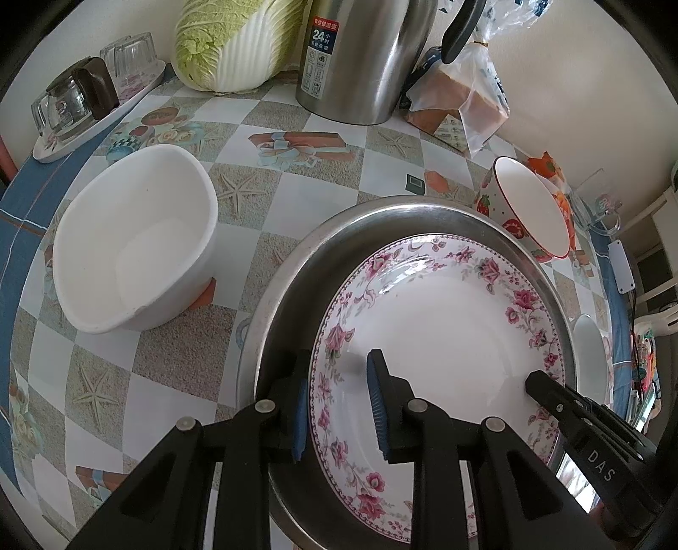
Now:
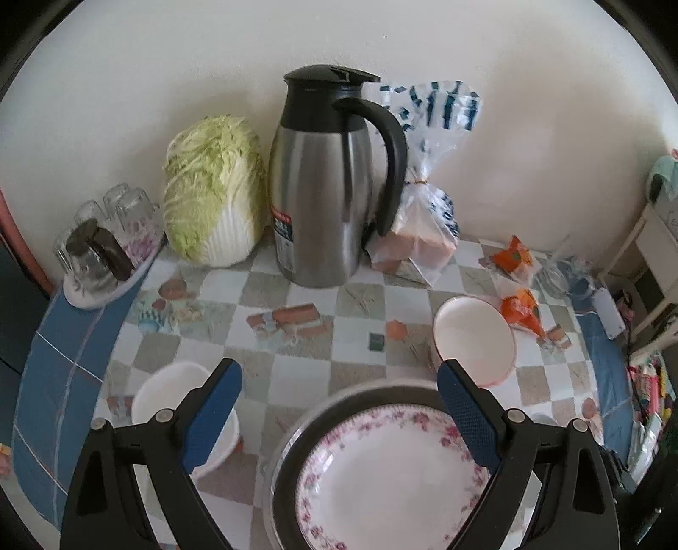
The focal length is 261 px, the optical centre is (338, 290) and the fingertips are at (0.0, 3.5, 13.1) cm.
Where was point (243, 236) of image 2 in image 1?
[266, 54]
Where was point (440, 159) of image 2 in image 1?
[505, 30]
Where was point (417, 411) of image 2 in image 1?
[488, 257]
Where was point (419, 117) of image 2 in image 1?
out of view
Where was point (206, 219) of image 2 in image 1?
[231, 20]
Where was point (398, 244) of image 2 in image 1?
[449, 91]
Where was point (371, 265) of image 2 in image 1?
[408, 116]
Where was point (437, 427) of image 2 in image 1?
[506, 290]
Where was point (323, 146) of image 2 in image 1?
out of view
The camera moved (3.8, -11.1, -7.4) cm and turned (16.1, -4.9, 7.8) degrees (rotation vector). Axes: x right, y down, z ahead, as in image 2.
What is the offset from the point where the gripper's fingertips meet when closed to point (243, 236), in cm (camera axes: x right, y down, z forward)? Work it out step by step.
In image 1: (266, 54)
Lens distortion: too large to triangulate
Depth by eye ≈ 32.1 cm
Right of the camera ≈ -12.4 cm
Down from the camera ≈ -7.1 cm
From the fingertips = (right, down, depth) − fingertips = (-12.4, -7.1, 32.1) − (0.0, 3.5, 13.1) = (-12.4, -10.6, 19.0) cm
If I closed now, would that point be between the fingertips? no
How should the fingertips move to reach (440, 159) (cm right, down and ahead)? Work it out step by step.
In image 1: (505, 30)
Lens distortion: too large to triangulate
Depth by eye ≈ 26.3 cm
Right of the camera ≈ 12.2 cm
Down from the camera ≈ -15.5 cm
From the fingertips = (right, down, depth) − fingertips = (12.2, -15.5, 26.3) − (0.0, 3.5, 13.1) = (12.2, -19.0, 13.2) cm
If I closed now, would that point be between the fingertips? no
